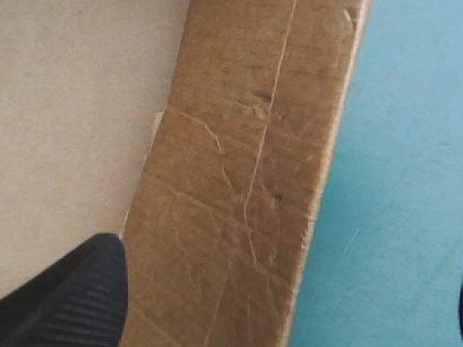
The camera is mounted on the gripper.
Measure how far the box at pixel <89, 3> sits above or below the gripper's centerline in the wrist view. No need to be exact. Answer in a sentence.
In the wrist view, the vertical jog that puts the tool tip in line with the box at pixel <89, 3> is 36 mm up.
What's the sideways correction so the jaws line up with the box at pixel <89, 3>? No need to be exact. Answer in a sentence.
The arm's lateral step to align the jaws with the box at pixel <89, 3> is 96 mm to the left.
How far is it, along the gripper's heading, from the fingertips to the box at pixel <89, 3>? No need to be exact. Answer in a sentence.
For the fingertips to be even with the box at pixel <89, 3>, the arm must advance 163 mm.
